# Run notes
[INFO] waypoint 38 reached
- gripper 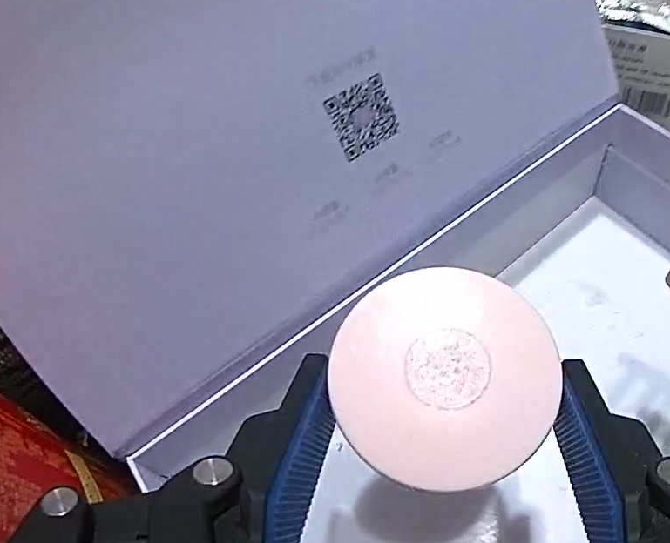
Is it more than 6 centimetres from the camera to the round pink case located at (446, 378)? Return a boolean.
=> true
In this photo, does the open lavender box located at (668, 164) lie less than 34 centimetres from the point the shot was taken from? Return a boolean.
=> true
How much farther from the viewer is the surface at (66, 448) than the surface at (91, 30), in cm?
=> 3.0
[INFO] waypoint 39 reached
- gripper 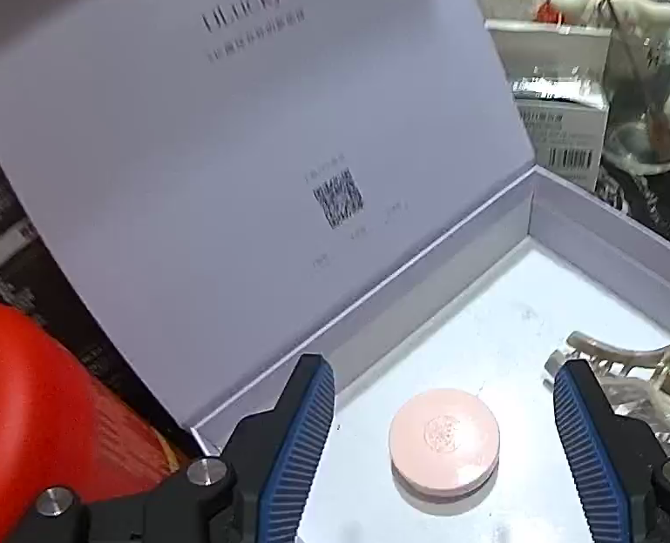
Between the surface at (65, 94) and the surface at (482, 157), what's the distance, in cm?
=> 19.3
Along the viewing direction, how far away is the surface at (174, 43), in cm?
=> 18.5
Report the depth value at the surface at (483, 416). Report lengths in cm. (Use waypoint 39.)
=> 22.9
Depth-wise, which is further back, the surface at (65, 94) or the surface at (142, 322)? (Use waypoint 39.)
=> surface at (142, 322)
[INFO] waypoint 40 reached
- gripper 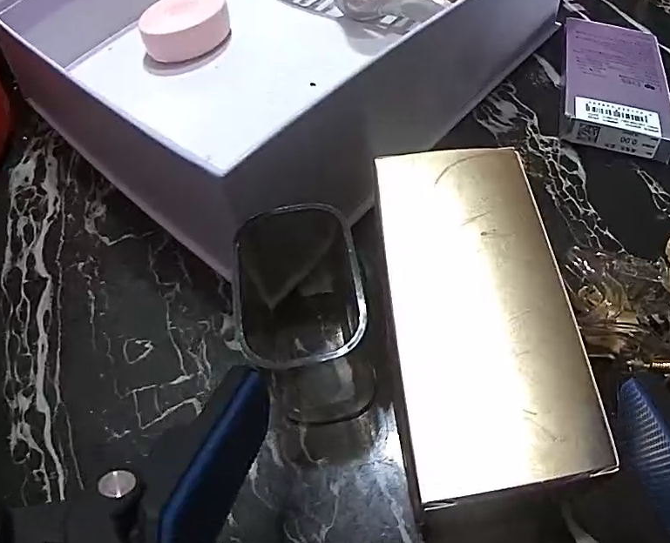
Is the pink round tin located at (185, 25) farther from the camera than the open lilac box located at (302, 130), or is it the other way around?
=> pink round tin
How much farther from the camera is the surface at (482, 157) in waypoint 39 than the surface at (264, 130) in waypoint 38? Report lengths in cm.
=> 12.3
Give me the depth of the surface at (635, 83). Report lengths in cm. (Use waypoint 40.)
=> 20.1
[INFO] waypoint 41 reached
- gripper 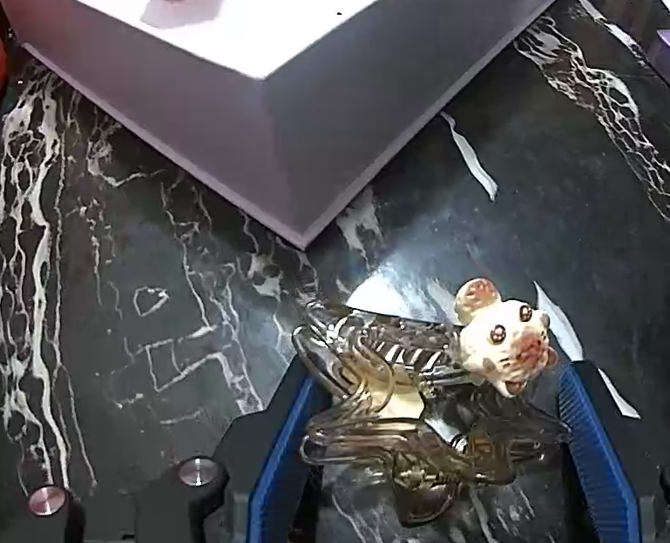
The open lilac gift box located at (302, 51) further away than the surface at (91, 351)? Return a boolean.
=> false
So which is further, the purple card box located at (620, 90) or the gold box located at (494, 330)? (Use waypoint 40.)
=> purple card box
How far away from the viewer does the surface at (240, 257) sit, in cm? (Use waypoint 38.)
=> 14.0
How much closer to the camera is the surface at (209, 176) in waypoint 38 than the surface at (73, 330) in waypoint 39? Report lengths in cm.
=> 9.6
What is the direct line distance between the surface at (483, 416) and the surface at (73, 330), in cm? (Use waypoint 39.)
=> 19.0
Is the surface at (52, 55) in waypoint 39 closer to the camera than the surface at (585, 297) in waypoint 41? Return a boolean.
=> false
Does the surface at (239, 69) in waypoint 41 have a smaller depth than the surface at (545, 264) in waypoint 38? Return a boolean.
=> true
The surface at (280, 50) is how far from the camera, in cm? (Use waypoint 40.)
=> 25.6
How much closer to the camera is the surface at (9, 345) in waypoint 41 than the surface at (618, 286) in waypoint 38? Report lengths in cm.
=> 5.3
